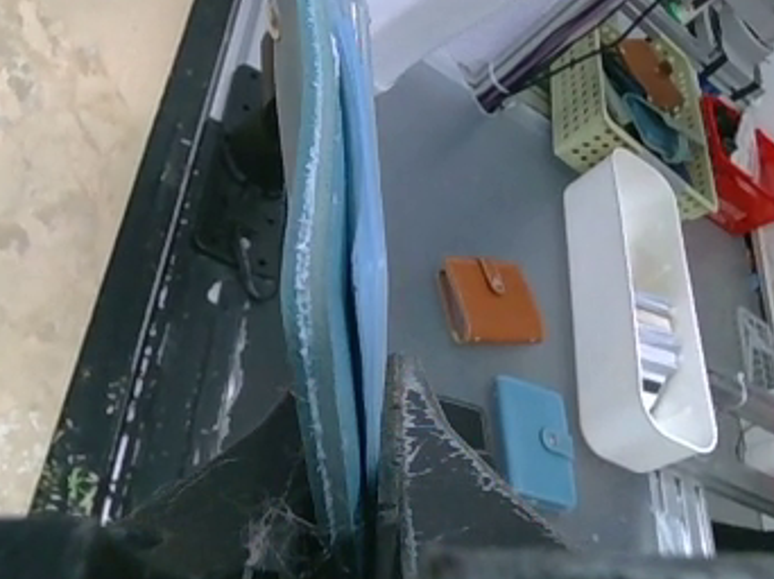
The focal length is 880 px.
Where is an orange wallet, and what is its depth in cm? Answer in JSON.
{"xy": [487, 297], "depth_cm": 78.8}
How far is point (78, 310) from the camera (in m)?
0.56
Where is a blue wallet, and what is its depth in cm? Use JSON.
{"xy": [532, 435], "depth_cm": 74.0}
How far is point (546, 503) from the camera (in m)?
0.72
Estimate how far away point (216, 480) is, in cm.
8.9
